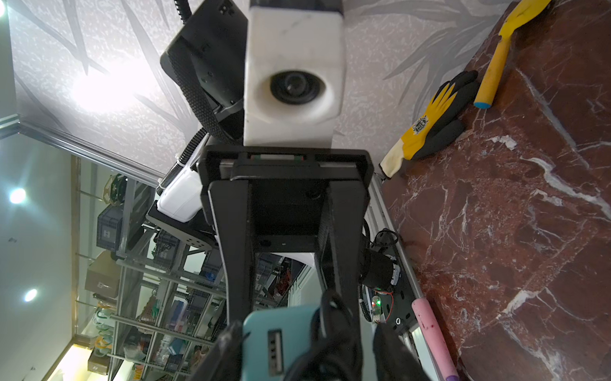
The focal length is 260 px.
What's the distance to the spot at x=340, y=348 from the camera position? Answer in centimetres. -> 7.6
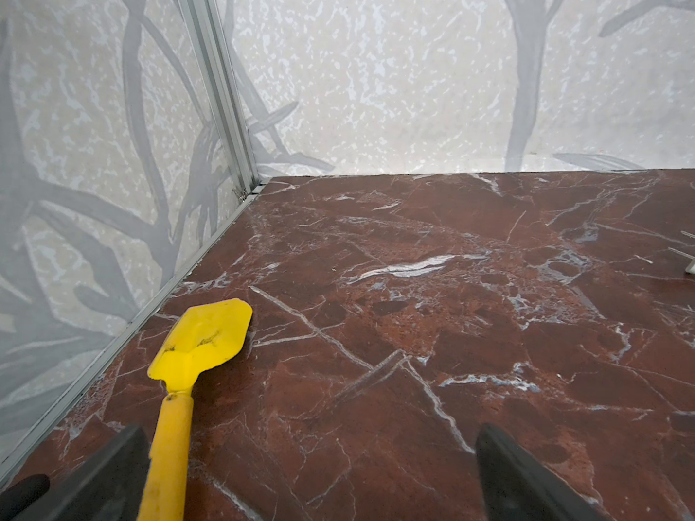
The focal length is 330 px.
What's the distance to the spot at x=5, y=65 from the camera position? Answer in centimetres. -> 23.0
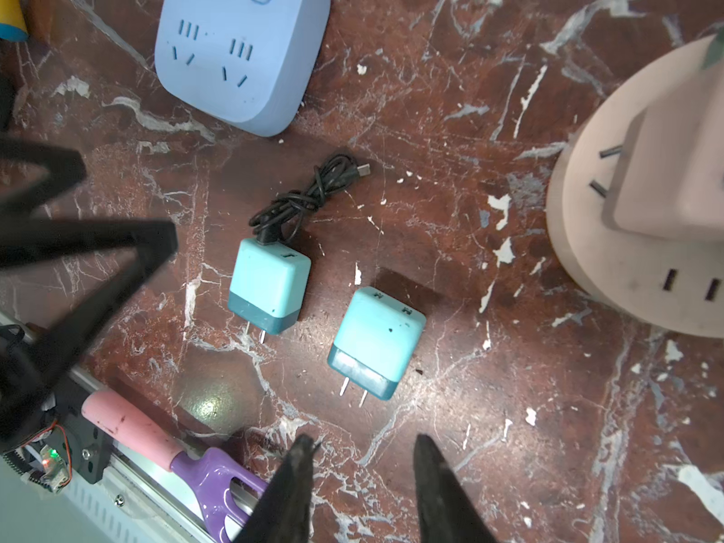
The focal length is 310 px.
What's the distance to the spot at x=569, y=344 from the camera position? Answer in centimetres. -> 15.4
